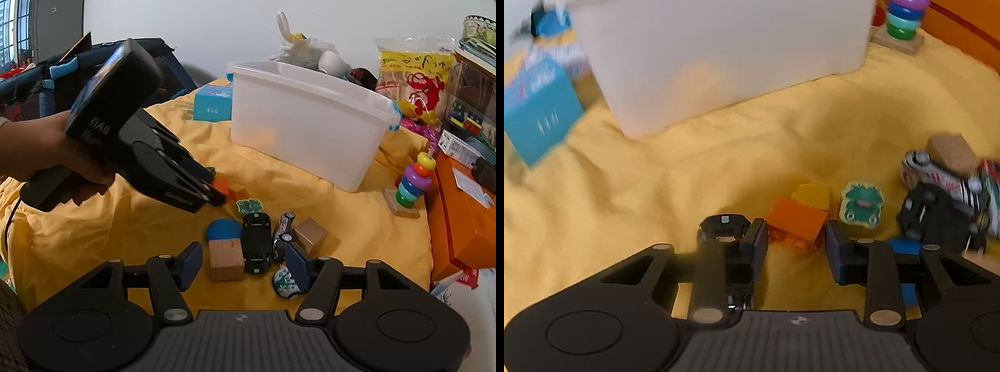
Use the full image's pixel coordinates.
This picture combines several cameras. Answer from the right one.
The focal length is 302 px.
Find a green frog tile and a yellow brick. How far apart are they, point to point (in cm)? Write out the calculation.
Green frog tile: at (861, 205), depth ≈ 16.0 cm
Yellow brick: at (812, 195), depth ≈ 15.8 cm
Difference across the image ≈ 2.8 cm
Depth difference = 16.0 - 15.8 = 0.2 cm
Distance = √(difference across the image² + depth difference²) = √(2.8² + 0.2²) = 2.8 cm
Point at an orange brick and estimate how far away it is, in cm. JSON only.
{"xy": [798, 223], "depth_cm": 13.5}
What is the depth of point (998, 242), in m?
0.149
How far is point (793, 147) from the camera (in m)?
0.187
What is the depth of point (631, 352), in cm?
4.4
